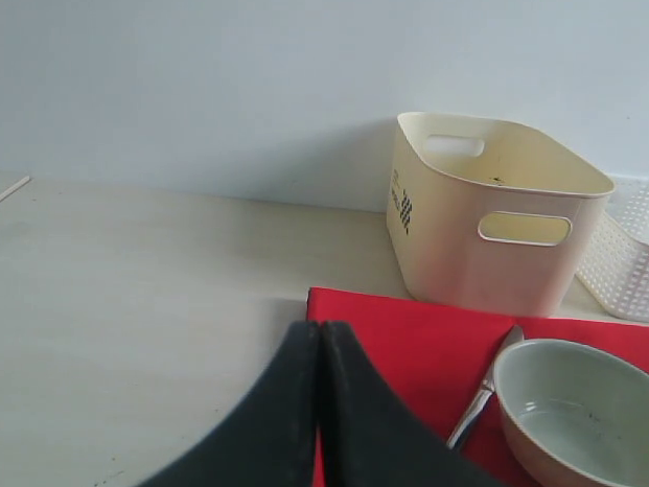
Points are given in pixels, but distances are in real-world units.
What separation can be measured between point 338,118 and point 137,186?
0.282 meters

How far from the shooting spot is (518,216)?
470 millimetres

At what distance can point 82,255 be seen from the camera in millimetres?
526

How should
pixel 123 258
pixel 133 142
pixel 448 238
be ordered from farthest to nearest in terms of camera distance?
pixel 133 142 → pixel 123 258 → pixel 448 238

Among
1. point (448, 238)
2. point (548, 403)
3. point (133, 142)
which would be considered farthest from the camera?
point (133, 142)

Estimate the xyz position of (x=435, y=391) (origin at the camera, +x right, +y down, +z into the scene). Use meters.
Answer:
(0.083, 0.111, 0.394)

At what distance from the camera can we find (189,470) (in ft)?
0.205

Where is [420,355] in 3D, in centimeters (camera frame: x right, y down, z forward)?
(7.8, 9.2, 42.7)

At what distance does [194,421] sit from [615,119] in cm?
60.0

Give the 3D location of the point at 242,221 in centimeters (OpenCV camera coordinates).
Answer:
(-10.1, -2.8, 63.8)

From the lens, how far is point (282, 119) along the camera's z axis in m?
0.642

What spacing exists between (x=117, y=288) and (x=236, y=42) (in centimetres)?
31.2

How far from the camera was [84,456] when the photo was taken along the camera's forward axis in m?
0.333

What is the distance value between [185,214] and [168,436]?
1.093 ft

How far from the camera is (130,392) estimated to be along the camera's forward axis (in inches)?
14.94

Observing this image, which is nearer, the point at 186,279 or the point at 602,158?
the point at 186,279

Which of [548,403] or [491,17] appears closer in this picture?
[548,403]

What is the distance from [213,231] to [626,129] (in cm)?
52.8

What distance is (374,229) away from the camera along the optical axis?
0.659 meters

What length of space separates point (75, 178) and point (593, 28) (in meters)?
0.662

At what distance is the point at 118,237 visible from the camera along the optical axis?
56.6 cm

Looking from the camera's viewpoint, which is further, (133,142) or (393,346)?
(133,142)

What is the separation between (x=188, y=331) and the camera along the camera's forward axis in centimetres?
44.2
